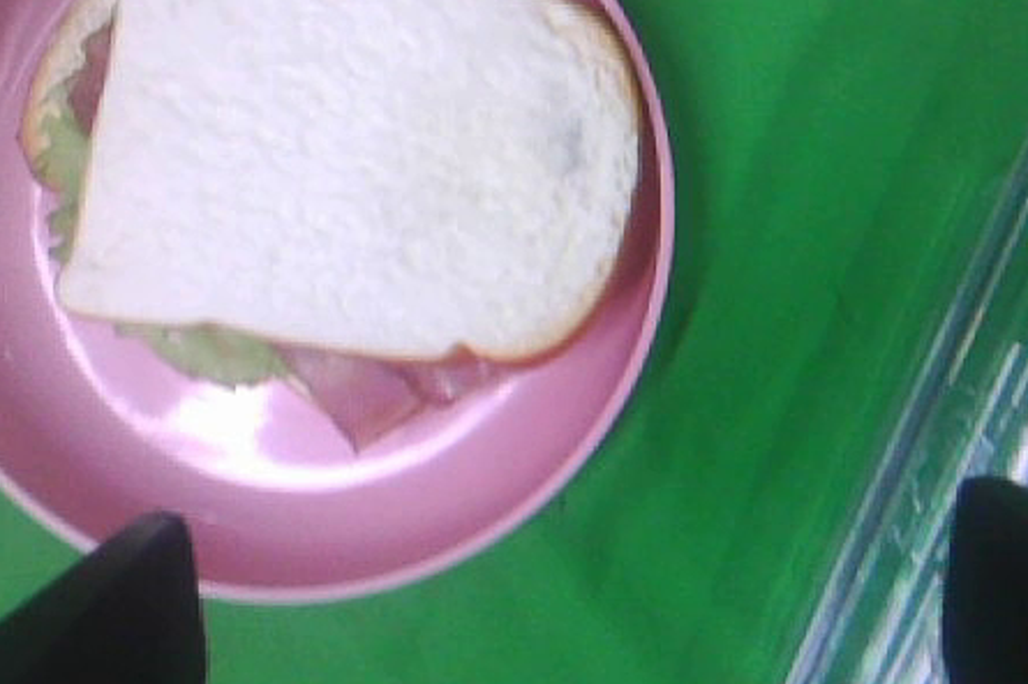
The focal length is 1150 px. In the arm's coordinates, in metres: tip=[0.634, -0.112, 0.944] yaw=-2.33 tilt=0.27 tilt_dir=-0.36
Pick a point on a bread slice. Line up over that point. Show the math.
Bread slice: at (368, 146)
Going straight down, the gripper lands at: (609, 317)
Offset right in the image ≈ -0.058 m
Offset up in the image ≈ 0.045 m
Image right, in the arm's axes = (cos(yaw), sin(yaw)) = (cos(-2.33), sin(-2.33)) = (-0.688, -0.725)
Image up, in the arm's axes = (-sin(yaw), cos(yaw)) = (0.725, -0.688)
Move = offset right × image right + offset up × image up = -0.058 × (-0.688, -0.725) + 0.045 × (0.725, -0.688) = (0.073, 0.011) m
Goal = tip + move = (0.634, -0.112) + (0.073, 0.011) = (0.707, -0.101) m
Distance to move = √(0.073² + 0.011²) = 0.074 m
Already lined up (within 0.02 m)? 0.074 ≥ 0.02, so no
